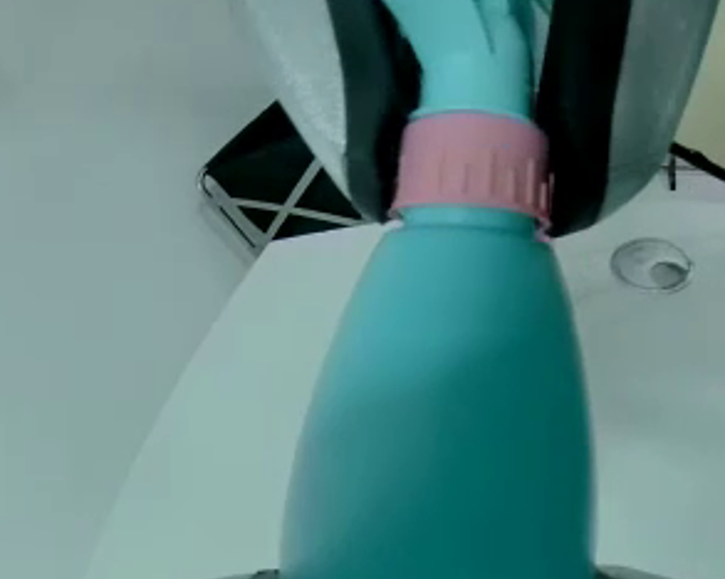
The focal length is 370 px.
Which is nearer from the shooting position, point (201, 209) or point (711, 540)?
point (711, 540)

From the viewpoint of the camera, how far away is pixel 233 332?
466 mm

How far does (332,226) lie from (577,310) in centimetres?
93.0

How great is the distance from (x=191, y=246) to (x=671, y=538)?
130.9 centimetres

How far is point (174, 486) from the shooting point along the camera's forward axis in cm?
33.5

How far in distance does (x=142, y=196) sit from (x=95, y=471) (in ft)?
2.554

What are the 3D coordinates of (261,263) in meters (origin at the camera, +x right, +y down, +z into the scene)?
(-0.147, -0.040, 0.560)

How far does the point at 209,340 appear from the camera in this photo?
1.608 ft

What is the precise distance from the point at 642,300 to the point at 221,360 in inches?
17.14

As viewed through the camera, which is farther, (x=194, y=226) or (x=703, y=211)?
(x=194, y=226)

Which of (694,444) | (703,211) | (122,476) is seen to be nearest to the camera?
(694,444)

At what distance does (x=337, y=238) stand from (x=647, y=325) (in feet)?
1.220

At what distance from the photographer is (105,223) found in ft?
3.233

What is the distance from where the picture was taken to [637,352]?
0.207 m

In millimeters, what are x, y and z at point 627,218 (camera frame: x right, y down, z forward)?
(233, -77, 293)

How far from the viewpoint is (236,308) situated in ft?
1.659

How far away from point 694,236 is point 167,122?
4.404ft

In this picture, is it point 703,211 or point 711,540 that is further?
point 703,211

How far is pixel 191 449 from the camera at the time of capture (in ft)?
1.177

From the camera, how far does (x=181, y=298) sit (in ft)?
3.774

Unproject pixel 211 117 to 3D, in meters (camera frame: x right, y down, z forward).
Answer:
(-0.514, -0.595, 1.272)

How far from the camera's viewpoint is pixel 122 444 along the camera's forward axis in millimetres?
948

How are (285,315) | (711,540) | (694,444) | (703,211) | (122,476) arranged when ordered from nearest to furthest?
(711,540)
(694,444)
(703,211)
(285,315)
(122,476)
